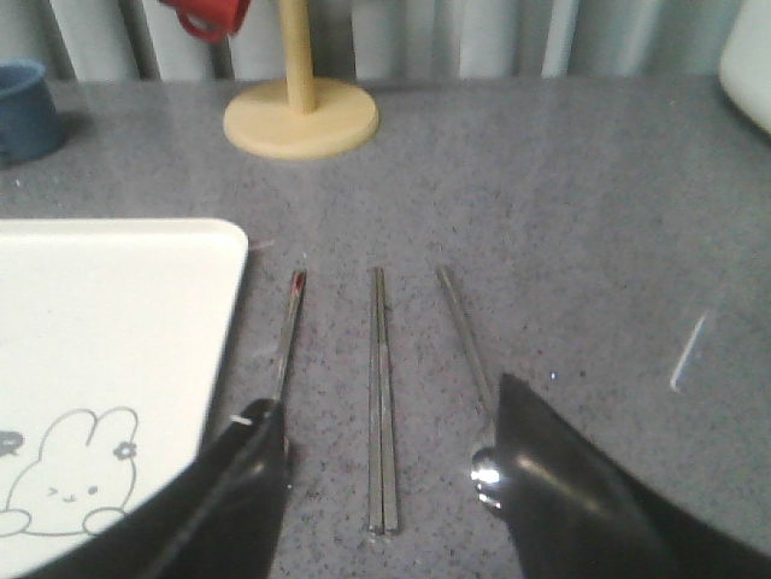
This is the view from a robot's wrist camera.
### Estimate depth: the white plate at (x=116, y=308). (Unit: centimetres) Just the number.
38.5

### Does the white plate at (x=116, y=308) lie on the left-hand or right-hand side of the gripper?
left

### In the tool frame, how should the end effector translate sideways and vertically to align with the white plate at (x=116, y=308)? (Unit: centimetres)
17.6 to the left; 8.4 down

